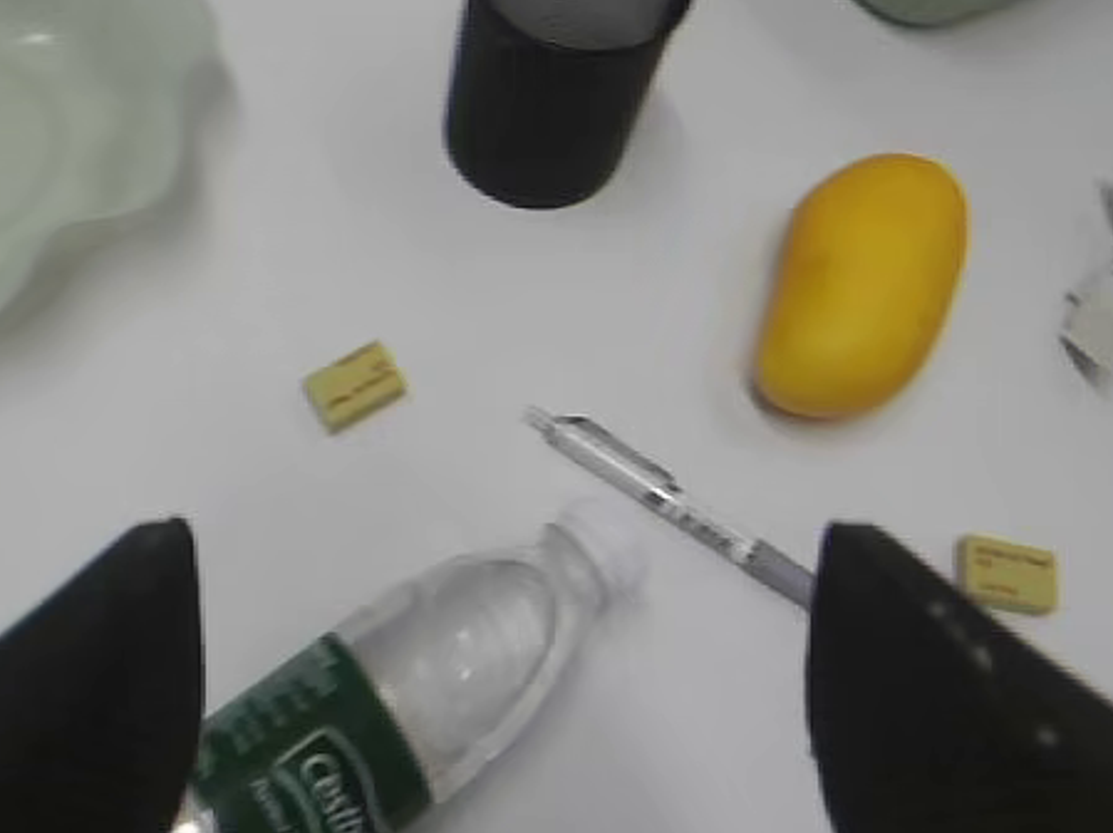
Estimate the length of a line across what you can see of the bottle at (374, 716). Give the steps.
True size ~ 5.7 cm
Edges: (320, 641), (439, 805)
Size in pixels = sqrt((439 - 320)**2 + (805 - 641)**2) = 203 px
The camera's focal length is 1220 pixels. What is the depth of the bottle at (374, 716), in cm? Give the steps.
Distance = focal length * true size / size in pixels = 1220 * 5.7 / 203 = 34.3 cm
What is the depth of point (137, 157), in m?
0.447
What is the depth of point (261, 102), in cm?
50.1
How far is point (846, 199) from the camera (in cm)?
45.7
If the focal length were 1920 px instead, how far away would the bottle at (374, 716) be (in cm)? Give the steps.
Distance = focal length * true size / size in pixels = 1920 * 5.7 / 203 = 53.9 cm
